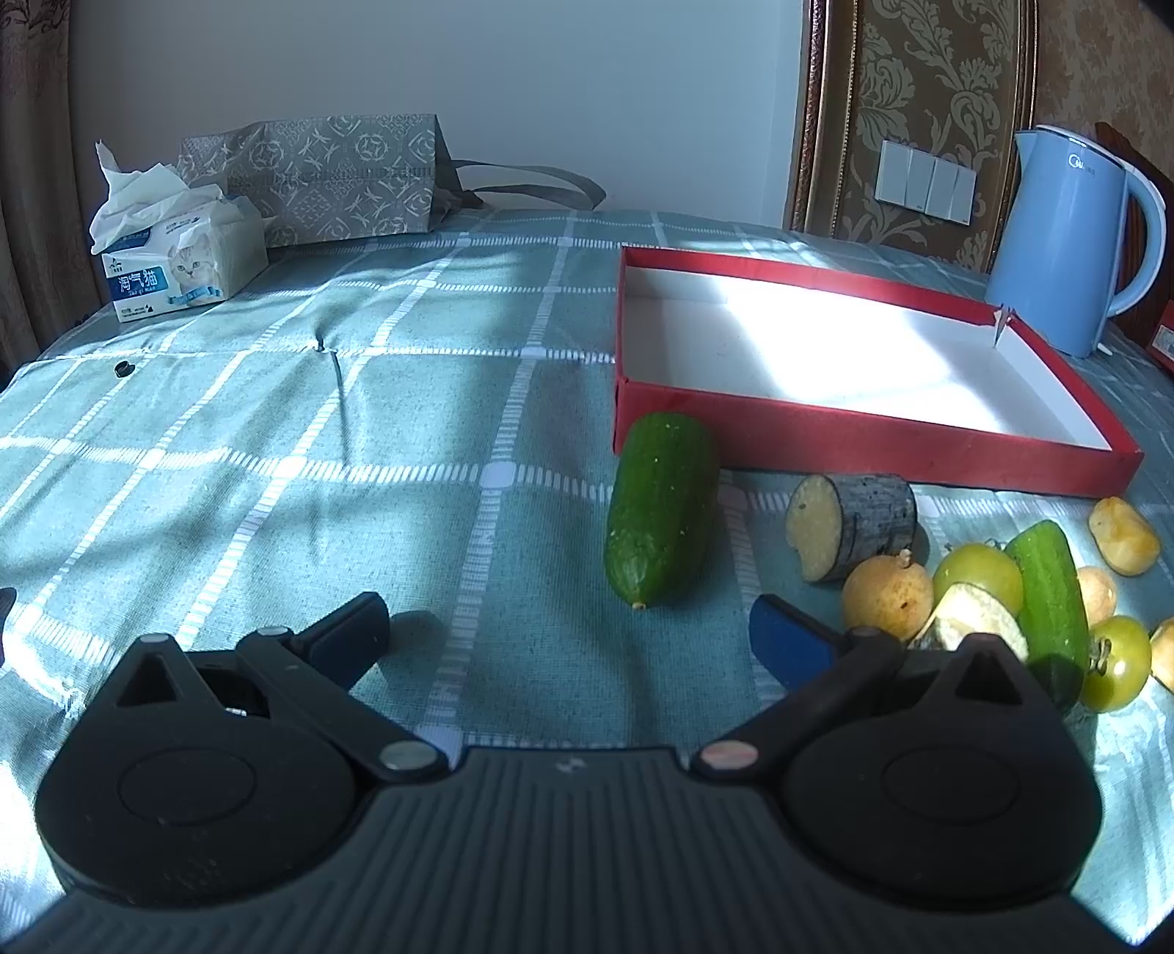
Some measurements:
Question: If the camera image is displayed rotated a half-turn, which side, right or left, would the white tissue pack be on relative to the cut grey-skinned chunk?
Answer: right

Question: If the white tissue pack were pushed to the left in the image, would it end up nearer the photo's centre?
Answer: no

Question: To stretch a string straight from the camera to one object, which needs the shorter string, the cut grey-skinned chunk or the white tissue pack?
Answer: the cut grey-skinned chunk

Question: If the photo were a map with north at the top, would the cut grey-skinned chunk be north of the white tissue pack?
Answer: no

